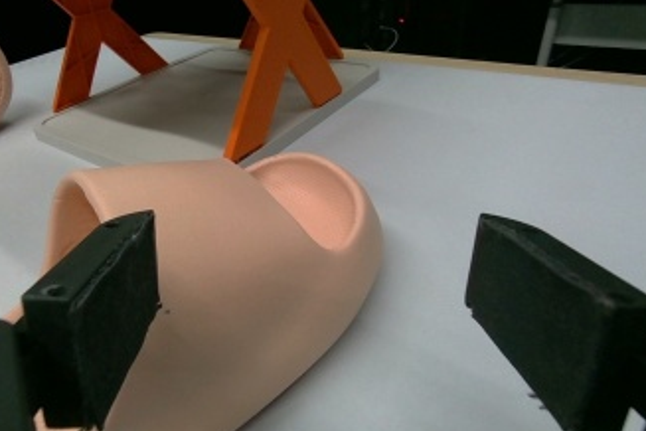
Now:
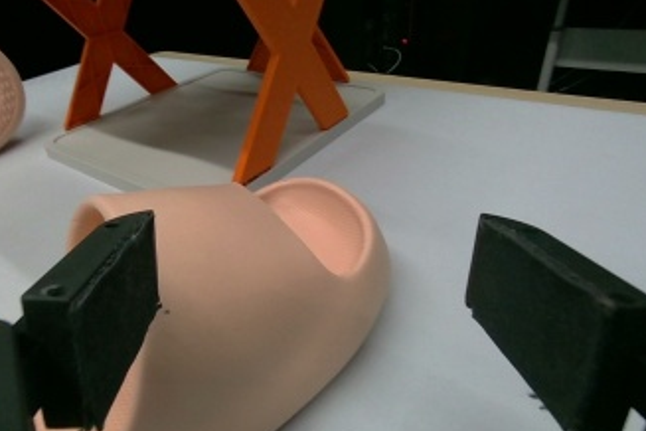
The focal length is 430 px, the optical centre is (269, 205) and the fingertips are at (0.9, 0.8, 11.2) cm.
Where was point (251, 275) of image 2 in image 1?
[240, 251]
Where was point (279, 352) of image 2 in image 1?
[269, 329]
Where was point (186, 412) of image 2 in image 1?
[176, 394]
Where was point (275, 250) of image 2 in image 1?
[265, 227]
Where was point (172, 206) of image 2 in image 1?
[162, 185]
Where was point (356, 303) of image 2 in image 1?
[347, 277]
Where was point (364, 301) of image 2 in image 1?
[355, 275]
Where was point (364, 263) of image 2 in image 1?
[355, 237]
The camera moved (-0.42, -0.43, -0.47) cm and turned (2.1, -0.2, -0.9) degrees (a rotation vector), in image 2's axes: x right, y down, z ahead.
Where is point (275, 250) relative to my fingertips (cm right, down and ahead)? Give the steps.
Match in image 1: (265, 227)
Lens distortion: small
Without the rotation = (265, 227) rotated by (-2.1, 0.2, 0.9) degrees = (266, 243)
Shift in x = 266 - 275 = -9 px, too small to triangulate
Depth: about 16.3 cm
Right of the camera = (x - centre x) * depth / focal length = (275 - 269) * 16.3 / 430 = 0.2 cm
Down from the camera = (y - centre y) * depth / focal length = (250 - 205) * 16.3 / 430 = 1.7 cm
From the fingertips = (right, down, depth) - fingertips = (0.2, 1.7, 16.3) - (0.9, 0.8, 11.2) = (-0.7, 0.9, 5.1) cm
Between the fingers? no
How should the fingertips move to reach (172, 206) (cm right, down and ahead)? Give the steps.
Match in image 1: (162, 185)
Lens distortion: small
Without the rotation = (162, 185) rotated by (-2.1, 0.2, 0.9) degrees = (164, 199)
Shift in x = 164 - 172 = -8 px, too small to triangulate
Depth: about 16.1 cm
Right of the camera = (x - centre x) * depth / focal length = (172 - 269) * 16.1 / 430 = -3.6 cm
Down from the camera = (y - centre y) * depth / focal length = (206 - 205) * 16.1 / 430 = 0.0 cm
From the fingertips = (right, down, depth) - fingertips = (-3.6, 0.0, 16.1) - (0.9, 0.8, 11.2) = (-4.5, -0.8, 4.9) cm
Between the fingers? no
